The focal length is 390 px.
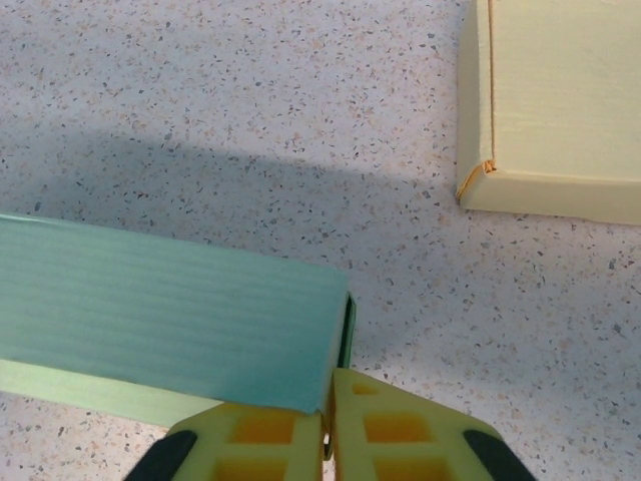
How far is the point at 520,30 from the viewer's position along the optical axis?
187 millimetres

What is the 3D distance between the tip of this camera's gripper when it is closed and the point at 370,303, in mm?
108

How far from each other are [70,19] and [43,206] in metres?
0.14

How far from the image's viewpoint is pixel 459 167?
207 millimetres

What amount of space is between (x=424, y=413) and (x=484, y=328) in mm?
137

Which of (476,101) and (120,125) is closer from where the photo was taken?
(476,101)

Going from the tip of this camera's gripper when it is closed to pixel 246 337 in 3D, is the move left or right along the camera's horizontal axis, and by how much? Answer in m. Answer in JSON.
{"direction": "left", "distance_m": 0.017}

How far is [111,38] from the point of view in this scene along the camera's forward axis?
257 millimetres

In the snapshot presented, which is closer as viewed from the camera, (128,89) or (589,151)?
(589,151)

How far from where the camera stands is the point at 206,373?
0.246ft

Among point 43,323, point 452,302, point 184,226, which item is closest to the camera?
point 43,323

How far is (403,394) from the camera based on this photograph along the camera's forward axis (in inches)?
3.03

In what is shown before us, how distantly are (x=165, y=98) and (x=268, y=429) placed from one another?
227mm

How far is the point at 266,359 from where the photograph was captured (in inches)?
3.04

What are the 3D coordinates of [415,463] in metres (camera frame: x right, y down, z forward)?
(0.014, 0.033, 0.058)

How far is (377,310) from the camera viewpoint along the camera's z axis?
0.647ft

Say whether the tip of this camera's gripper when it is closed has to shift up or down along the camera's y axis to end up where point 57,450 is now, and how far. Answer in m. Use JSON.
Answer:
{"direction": "down", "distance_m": 0.066}

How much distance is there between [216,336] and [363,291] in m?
0.13

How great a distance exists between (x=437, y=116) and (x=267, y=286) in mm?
178

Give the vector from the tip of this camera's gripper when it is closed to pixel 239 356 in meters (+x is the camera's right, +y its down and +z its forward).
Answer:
(-0.018, -0.013, -0.016)

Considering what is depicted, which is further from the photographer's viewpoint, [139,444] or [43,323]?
[139,444]

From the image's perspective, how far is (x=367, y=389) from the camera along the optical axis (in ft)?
0.26

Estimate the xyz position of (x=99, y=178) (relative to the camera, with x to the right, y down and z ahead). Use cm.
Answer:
(-13.0, -3.9, 22.8)

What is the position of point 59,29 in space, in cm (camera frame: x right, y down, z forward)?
(-17.7, -14.5, 26.2)

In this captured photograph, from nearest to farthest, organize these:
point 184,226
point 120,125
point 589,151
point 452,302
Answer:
point 589,151 < point 452,302 < point 184,226 < point 120,125

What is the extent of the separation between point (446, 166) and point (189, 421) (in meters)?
0.19

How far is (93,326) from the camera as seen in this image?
8.0 centimetres
